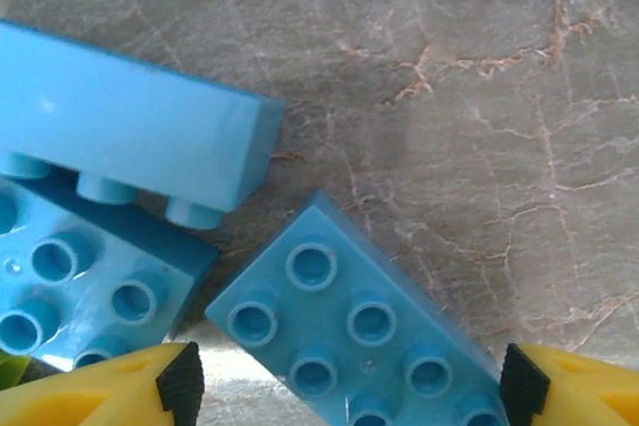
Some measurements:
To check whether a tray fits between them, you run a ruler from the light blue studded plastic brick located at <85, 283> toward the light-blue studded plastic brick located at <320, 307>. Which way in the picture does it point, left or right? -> right
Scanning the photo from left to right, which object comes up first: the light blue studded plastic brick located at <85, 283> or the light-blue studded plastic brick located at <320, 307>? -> the light blue studded plastic brick
